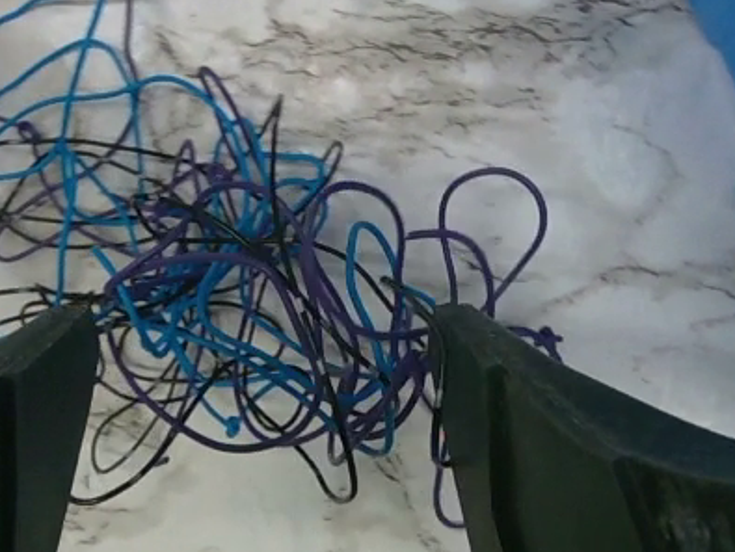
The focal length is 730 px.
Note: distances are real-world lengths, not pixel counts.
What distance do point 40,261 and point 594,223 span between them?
0.607ft

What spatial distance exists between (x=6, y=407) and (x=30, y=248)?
169mm

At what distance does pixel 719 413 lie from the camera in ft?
0.719

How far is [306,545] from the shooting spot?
24.6 cm

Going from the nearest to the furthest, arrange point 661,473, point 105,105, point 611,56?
point 661,473 → point 611,56 → point 105,105

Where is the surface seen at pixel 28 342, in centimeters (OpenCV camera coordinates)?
(-5.5, 1.1, 11.4)

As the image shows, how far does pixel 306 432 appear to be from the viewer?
24.1 cm

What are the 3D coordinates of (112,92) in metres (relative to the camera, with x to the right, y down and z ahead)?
(-0.087, -0.062, 0.237)

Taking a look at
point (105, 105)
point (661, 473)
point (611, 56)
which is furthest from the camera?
point (105, 105)

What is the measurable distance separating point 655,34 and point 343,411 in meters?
0.142

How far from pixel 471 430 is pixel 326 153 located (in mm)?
123

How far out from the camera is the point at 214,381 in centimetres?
24.1

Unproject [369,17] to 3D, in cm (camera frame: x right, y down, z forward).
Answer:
(0.0, -7.9, 22.0)

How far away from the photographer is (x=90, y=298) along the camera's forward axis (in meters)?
0.243

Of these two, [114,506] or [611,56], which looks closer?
[611,56]

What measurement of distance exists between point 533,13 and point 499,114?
0.030m

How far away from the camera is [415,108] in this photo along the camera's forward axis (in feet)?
0.727

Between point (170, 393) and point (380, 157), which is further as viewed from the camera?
point (170, 393)

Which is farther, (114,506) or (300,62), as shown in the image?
(114,506)

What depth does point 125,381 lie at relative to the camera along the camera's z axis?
0.250 meters

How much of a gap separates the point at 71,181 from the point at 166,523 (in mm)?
124

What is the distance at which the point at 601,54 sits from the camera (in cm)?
21.1

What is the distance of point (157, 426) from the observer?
0.250 m
